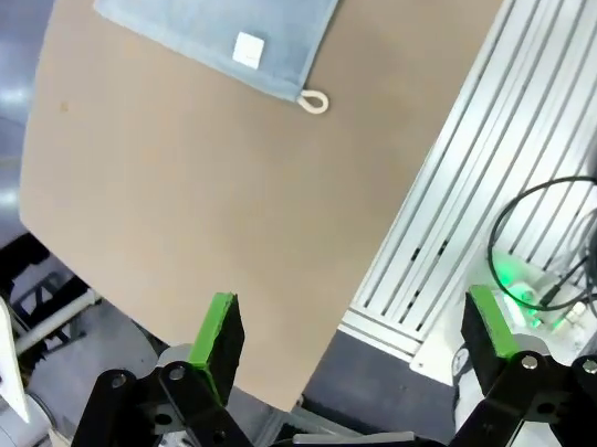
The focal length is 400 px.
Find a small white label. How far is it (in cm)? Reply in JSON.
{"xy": [249, 46], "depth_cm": 40.4}
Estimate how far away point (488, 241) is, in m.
0.537
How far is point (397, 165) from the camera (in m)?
0.401
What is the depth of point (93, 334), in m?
1.857
